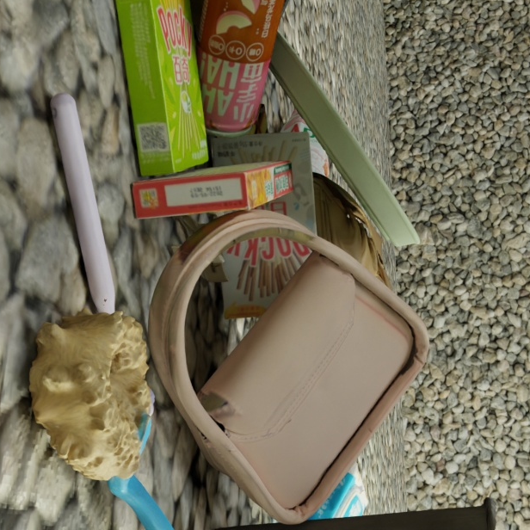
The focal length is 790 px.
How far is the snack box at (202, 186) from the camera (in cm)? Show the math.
Edge pixels: (132, 199), (292, 181)
Physical span ~ 11.6 cm
Span in the image = sqrt((292 - 132)**2 + (199 - 181)**2) = 161 px
Distance from the camera = focal length * physical span / span in the image = 790 * 11.6 / 161 = 56.9 cm
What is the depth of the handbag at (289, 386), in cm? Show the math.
Edge pixels: (166, 264), (372, 434)
Physical span ~ 19.5 cm
Span in the image = sqrt((372 - 166)**2 + (434 - 264)**2) = 267 px
Distance from the camera = focal length * physical span / span in the image = 790 * 19.5 / 267 = 57.7 cm
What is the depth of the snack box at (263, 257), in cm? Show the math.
Edge pixels: (247, 135), (260, 316)
Physical span ~ 15.6 cm
Span in the image = sqrt((260 - 247)**2 + (316 - 135)**2) = 181 px
Distance from the camera = focal length * physical span / span in the image = 790 * 15.6 / 181 = 68.1 cm
